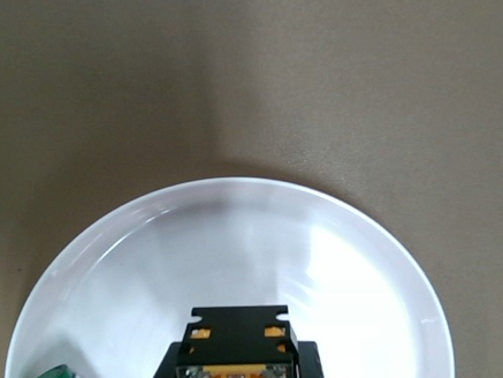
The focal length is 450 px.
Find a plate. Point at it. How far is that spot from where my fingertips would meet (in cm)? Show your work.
Where the fingertips would meet: pixel (242, 364), depth ≈ 16.4 cm
Plate: pixel (221, 241), depth ≈ 18.8 cm
Ahead = object depth - fingertip depth = 18.8 - 16.4 = 2.4 cm
Right of the fingertips ≈ -1.0 cm
Down from the fingertips ≈ -4.3 cm
Total distance = √(ahead² + right² + down²) = √(2.4² + (-1.0)² + (-4.3)²) = 5.0 cm
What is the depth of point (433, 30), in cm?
18.4
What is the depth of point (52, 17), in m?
0.170
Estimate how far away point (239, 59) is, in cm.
17.9
